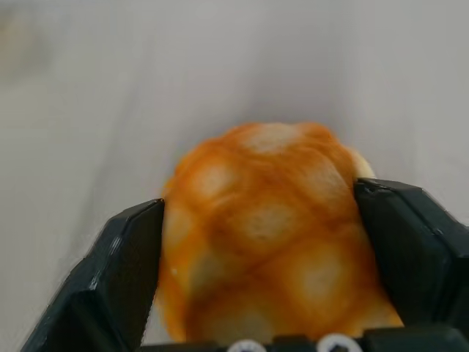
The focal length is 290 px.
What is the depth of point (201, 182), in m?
0.089
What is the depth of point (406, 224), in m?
0.067
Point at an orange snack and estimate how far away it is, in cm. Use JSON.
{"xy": [271, 235], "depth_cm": 7.7}
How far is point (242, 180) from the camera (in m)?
0.084
